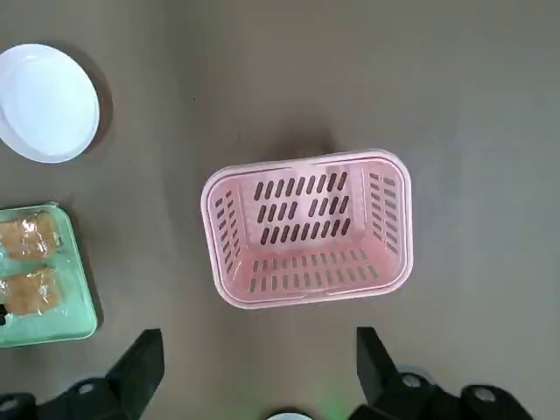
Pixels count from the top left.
the depth at the spot at pixel (37, 365)?
(a) 133.2 cm
(b) 68.0 cm
b
the depth at the spot at pixel (162, 351)?
(a) 22.1 cm
(b) 33.8 cm
(c) 14.4 cm
(d) 9.4 cm
c
the depth at the spot at pixel (160, 48)?
(a) 54.2 cm
(b) 27.9 cm
a
